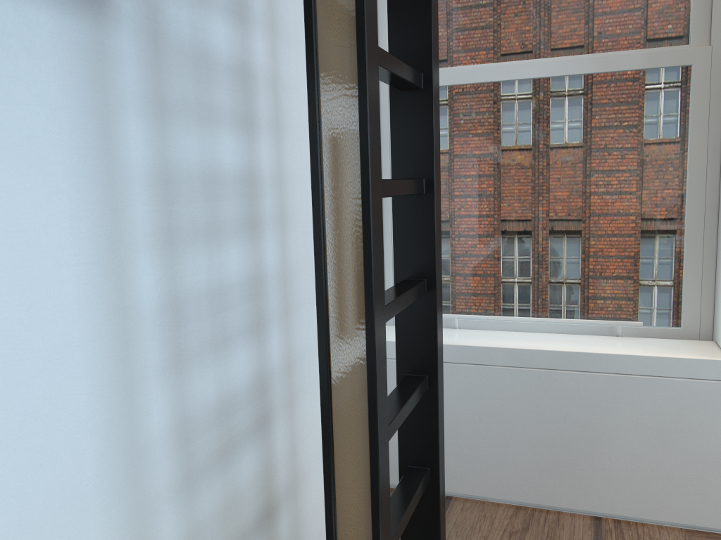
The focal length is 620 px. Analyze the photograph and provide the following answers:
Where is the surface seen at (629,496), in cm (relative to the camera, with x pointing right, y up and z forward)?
(106, -89, 246)

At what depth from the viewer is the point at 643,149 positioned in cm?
257

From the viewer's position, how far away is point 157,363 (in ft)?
4.63

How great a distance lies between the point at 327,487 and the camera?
126 cm

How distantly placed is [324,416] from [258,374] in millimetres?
654

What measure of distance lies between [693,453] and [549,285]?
2.83 feet

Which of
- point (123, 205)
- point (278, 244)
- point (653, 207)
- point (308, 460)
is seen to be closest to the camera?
point (123, 205)

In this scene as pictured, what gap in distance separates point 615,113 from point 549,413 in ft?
4.15

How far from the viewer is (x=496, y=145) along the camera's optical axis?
2762mm

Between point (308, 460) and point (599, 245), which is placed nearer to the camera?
point (308, 460)

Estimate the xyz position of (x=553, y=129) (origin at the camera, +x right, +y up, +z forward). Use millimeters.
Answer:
(825, 602, 2675)

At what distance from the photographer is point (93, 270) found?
1.22 meters

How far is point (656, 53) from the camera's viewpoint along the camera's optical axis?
2498 millimetres

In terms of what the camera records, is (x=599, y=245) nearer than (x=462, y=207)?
Yes

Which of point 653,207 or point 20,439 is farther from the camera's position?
point 653,207

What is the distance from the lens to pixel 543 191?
8.93 ft

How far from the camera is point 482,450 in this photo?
263 centimetres

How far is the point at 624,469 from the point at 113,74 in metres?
2.27

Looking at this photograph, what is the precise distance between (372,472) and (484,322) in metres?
1.76

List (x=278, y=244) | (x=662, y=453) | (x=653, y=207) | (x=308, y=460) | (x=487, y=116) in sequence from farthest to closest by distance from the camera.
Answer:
1. (x=487, y=116)
2. (x=653, y=207)
3. (x=662, y=453)
4. (x=308, y=460)
5. (x=278, y=244)

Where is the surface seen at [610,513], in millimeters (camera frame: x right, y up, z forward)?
(999, -973, 2491)

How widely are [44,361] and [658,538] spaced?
2247 mm

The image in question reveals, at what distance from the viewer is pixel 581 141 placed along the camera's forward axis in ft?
8.68
